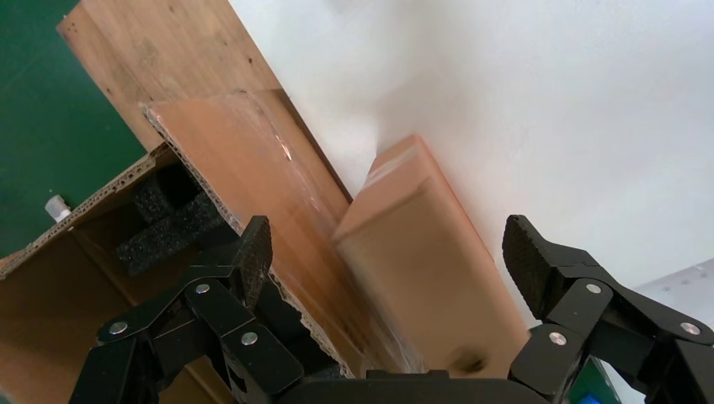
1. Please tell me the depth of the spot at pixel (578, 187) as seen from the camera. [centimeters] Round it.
40 centimeters.
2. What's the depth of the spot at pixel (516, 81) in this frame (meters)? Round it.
0.36 meters.
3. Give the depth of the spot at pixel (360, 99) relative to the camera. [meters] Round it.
0.38 meters.
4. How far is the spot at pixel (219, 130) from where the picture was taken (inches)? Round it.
10 inches.
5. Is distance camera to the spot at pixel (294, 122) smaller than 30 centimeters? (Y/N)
N.
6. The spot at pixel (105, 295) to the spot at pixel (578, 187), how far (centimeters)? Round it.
55 centimeters.
